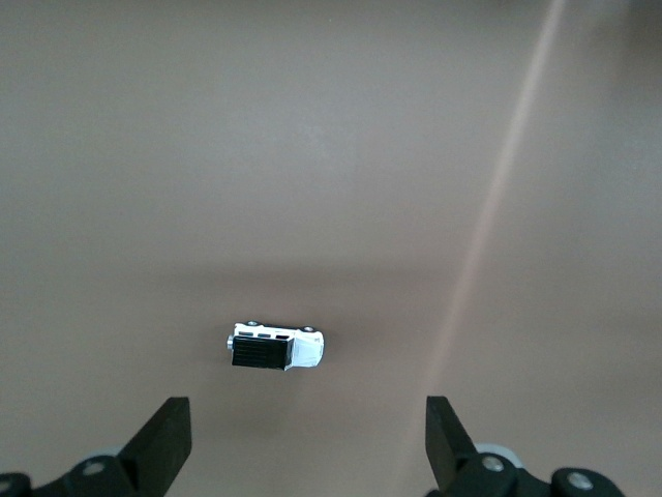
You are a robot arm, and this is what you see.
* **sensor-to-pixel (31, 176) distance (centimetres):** 52.7
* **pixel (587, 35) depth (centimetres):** 55.2
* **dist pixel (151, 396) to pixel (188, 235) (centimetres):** 24.5
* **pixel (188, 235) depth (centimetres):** 55.4
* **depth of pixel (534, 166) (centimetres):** 57.5
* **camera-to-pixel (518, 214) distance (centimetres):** 58.4
